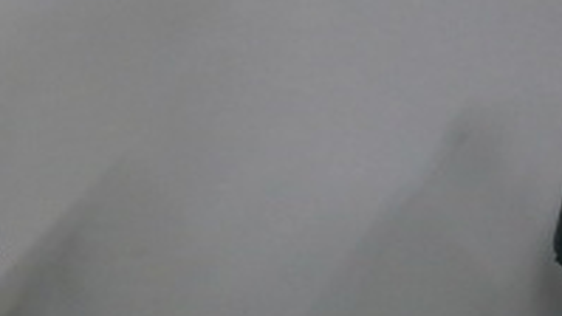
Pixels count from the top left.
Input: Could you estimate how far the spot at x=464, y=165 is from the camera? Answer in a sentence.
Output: The camera sees the spot at x=464, y=165 at a depth of 12.3 cm.
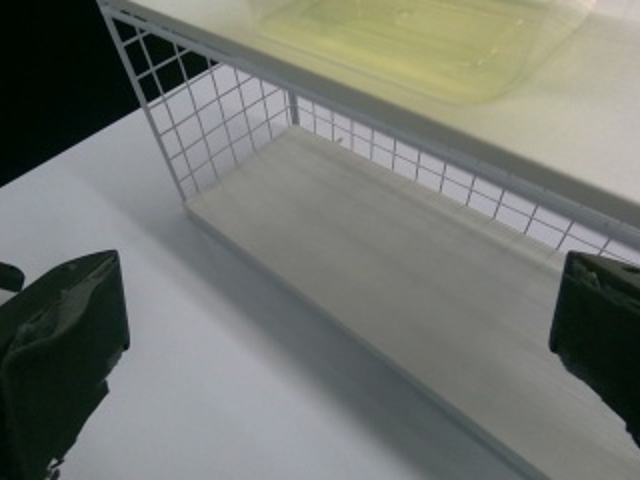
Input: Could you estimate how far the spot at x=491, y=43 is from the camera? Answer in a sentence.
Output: The camera sees the spot at x=491, y=43 at a depth of 17.6 cm.
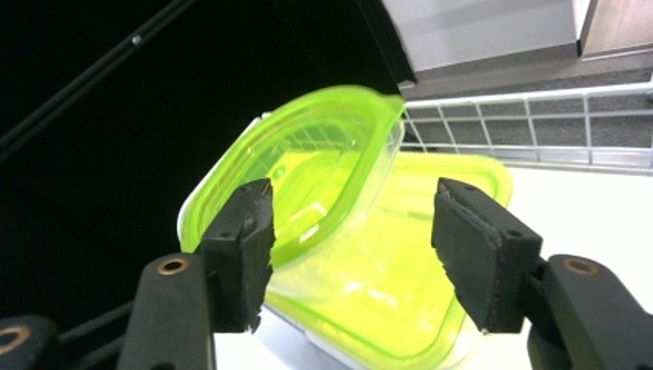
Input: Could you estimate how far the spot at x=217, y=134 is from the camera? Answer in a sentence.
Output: The camera sees the spot at x=217, y=134 at a depth of 126.4 cm.
